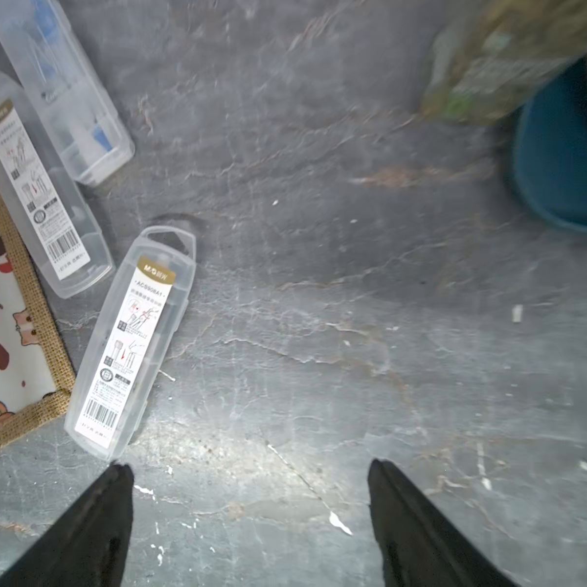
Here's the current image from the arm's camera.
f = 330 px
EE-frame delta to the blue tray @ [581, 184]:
0.165 m right, then 0.059 m up, then 0.109 m forward
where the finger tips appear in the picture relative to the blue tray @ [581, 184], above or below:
below
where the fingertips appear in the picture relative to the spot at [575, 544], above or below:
above
